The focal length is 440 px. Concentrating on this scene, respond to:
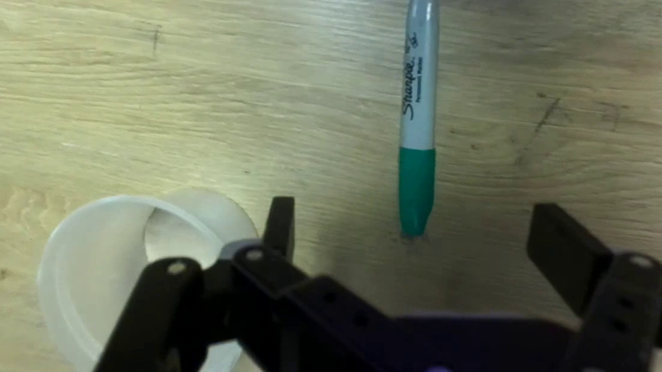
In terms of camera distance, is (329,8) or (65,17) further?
(65,17)

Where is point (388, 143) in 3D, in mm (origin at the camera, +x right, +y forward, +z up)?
(35, 268, 26)

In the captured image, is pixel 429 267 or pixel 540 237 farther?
pixel 429 267

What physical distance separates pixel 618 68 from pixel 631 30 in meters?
0.02

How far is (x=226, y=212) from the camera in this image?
27.1 centimetres

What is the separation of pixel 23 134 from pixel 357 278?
255mm

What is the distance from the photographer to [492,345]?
89 millimetres

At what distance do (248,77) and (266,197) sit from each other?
0.08 m

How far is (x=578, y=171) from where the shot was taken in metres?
0.26

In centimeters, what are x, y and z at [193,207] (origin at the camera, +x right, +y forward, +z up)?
(-7.8, 24.8, -1.2)

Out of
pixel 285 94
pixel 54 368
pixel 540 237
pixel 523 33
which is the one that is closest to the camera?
pixel 540 237

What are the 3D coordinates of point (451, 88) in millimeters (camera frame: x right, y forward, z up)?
(69, 255, 56)

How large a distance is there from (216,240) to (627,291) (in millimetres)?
183

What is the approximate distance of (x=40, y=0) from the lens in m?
0.28

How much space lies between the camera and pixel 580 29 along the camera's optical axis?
9.38 inches

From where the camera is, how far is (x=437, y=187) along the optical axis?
0.27 metres

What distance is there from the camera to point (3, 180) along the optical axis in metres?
0.32

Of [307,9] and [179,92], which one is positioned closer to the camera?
[307,9]

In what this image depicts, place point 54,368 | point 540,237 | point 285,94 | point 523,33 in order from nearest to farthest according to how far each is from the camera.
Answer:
point 540,237, point 523,33, point 285,94, point 54,368

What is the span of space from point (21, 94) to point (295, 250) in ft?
0.72

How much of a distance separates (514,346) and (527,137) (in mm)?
193

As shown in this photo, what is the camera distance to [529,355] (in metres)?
0.09

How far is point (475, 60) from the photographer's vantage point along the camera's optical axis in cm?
25.0
